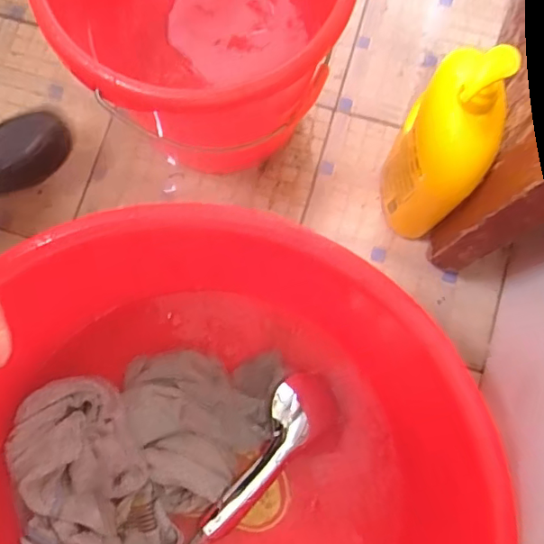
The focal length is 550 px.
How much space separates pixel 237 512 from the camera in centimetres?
64.2

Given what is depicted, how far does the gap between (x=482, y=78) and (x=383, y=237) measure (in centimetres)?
30.2

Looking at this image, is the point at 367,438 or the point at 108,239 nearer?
the point at 108,239

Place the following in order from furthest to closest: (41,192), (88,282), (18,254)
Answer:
(41,192)
(88,282)
(18,254)

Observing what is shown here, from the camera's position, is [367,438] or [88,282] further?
[367,438]

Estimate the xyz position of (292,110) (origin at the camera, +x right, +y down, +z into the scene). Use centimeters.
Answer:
(2.3, -18.3, 61.7)

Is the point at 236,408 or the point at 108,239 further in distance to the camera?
the point at 236,408

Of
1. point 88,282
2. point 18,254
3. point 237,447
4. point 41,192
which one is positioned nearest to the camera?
point 18,254

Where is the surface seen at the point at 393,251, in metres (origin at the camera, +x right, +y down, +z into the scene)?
(0.163, -0.027, 0.737)

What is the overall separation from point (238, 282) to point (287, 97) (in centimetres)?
21.7

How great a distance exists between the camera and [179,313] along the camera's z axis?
0.673 meters

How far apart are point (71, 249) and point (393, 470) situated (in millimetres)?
438

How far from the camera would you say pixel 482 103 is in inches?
19.90

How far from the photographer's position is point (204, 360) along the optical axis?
2.206 feet

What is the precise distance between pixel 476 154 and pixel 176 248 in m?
0.312

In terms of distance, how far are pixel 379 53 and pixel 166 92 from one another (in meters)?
0.430

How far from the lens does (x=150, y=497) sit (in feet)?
2.116

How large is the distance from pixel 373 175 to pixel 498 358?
0.290 meters

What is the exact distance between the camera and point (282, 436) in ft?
2.170

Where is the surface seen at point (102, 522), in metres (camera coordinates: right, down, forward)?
(-0.199, 0.294, 0.641)

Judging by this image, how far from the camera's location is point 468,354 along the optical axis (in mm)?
701

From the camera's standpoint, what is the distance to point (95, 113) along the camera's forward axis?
75.9 cm

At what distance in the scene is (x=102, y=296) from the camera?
2.031ft
